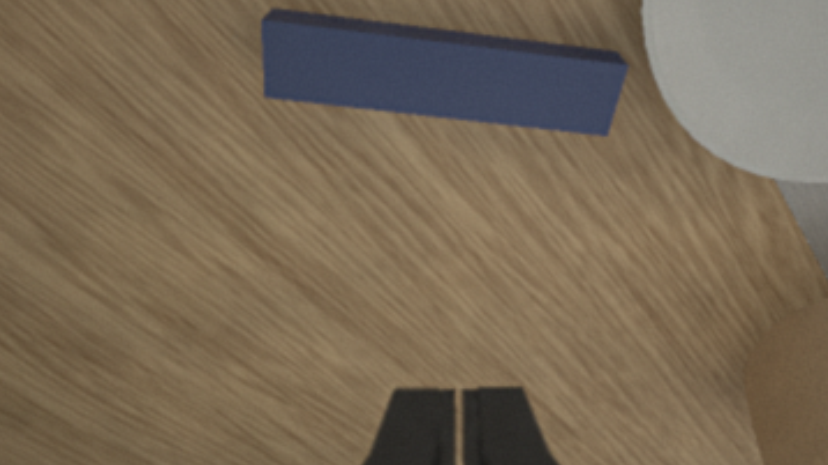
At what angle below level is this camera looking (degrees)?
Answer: 55°
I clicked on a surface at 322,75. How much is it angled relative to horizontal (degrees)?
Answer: 0°
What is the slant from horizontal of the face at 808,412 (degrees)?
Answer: 83°
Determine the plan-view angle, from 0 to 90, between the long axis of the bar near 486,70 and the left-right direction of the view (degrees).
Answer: 5°
